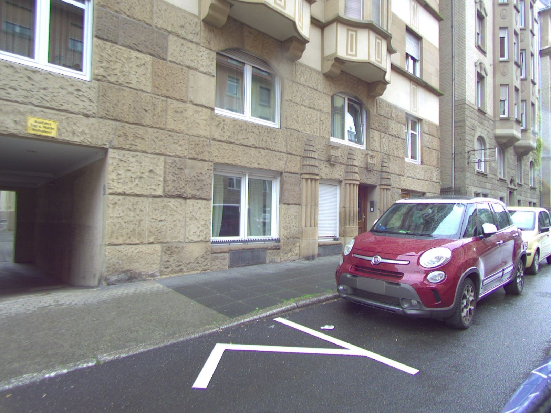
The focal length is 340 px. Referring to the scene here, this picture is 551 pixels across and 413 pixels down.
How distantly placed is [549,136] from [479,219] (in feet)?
108

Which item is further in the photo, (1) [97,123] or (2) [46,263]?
(2) [46,263]

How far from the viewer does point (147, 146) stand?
245 inches

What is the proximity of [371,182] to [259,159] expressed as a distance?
4679mm

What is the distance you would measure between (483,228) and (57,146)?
6.95m

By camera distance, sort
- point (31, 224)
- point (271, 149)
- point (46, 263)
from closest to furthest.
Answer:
point (271, 149), point (46, 263), point (31, 224)

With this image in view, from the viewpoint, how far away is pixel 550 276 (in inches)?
296

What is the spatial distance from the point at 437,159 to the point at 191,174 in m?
11.4

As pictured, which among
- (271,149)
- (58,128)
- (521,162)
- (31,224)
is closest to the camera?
(58,128)

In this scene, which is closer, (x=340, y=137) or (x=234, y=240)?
(x=234, y=240)

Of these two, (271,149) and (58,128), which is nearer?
(58,128)

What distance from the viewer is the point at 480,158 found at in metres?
19.0

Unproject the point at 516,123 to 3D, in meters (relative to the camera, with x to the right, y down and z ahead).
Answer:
(13.61, -4.53, 19.56)

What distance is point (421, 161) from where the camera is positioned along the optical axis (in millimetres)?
13709

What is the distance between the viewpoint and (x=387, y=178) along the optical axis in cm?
1150

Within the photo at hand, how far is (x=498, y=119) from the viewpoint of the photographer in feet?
64.4

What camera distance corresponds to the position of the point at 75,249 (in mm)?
7430

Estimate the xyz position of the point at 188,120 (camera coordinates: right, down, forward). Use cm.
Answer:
(-175, -167, 680)

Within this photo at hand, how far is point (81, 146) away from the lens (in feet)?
19.6

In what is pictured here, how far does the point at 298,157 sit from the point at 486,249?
16.5 ft

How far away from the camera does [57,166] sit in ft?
28.3

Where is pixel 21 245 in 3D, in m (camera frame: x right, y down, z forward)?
(-9.35, 1.38, 12.41)

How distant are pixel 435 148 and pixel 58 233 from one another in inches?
544
